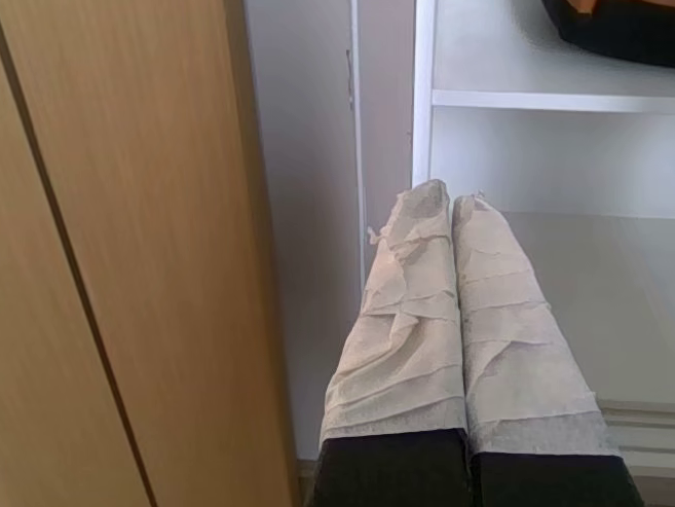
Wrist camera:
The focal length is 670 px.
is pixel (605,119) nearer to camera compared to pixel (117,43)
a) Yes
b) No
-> b
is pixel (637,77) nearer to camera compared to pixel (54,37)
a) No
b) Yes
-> a
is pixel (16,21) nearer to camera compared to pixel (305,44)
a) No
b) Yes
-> b
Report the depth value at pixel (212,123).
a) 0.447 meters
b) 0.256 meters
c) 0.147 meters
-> a
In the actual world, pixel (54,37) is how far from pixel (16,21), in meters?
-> 0.024 meters
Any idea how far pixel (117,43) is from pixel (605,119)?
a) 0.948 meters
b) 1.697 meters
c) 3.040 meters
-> a
